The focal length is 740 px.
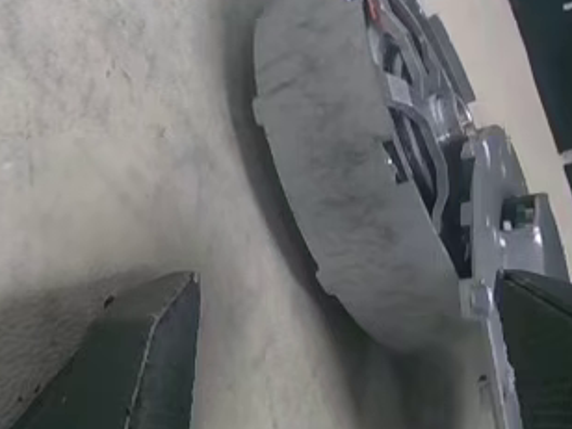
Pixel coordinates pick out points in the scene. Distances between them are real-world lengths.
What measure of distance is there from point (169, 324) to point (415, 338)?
2.94 inches

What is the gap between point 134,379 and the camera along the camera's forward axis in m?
0.075

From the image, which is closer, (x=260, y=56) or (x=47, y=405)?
(x=47, y=405)

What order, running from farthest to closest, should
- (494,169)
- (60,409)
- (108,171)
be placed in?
(494,169) > (108,171) > (60,409)

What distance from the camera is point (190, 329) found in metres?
0.099

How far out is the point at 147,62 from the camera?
0.396 feet

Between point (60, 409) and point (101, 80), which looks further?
point (101, 80)

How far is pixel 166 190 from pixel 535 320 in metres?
0.058

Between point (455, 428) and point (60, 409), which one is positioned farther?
point (455, 428)

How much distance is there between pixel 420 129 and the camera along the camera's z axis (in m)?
0.151

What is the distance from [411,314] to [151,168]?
0.201 feet

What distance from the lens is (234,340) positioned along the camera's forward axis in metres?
0.118

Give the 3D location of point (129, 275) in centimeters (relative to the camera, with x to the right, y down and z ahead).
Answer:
(-2.2, 0.9, 10.2)

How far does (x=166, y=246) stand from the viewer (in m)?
0.111

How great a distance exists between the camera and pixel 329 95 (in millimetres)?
135

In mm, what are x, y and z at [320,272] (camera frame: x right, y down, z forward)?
(7, 12, 143)

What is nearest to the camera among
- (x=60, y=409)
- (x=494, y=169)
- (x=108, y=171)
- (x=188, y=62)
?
(x=60, y=409)

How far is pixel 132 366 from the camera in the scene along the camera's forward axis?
0.252 feet

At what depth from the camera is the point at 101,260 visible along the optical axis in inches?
3.85

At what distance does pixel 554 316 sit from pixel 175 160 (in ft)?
0.207

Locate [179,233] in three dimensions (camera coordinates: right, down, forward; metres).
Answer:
(-0.017, 0.003, 0.114)

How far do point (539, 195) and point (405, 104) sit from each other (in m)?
0.073

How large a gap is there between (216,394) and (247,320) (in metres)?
0.017
